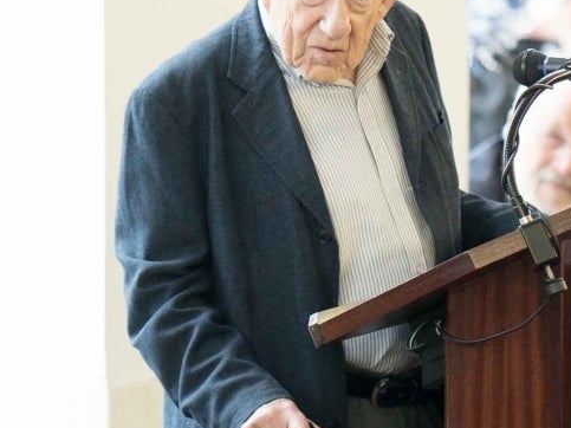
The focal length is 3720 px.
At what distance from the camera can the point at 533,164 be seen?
8.84m

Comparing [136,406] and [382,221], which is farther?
[136,406]

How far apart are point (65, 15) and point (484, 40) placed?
3376mm

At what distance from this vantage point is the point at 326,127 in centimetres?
490

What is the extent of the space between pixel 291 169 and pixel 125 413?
69.7 inches

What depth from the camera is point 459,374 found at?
454 cm

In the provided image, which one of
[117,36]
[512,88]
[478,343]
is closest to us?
[478,343]

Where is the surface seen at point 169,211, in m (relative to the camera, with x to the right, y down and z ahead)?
(-0.15, 0.00, 4.71)

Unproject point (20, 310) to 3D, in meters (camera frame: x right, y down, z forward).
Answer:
(-0.47, 0.17, 6.68)

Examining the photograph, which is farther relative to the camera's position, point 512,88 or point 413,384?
point 512,88

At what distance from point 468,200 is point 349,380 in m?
0.63

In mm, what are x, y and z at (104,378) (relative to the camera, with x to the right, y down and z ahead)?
(-312, 284, 6414)

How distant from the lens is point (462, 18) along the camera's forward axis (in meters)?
7.59

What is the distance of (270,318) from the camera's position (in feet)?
15.7

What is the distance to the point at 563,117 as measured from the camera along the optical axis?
8803mm

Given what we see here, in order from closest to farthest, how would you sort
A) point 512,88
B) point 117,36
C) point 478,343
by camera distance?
1. point 478,343
2. point 117,36
3. point 512,88

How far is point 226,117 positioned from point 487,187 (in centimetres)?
419

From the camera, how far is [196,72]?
15.8 ft

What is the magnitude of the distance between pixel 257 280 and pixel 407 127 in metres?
0.34

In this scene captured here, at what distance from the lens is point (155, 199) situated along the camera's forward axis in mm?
4715

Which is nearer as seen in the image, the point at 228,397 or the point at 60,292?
the point at 228,397

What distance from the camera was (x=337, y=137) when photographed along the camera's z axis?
490 cm

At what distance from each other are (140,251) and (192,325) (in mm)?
161
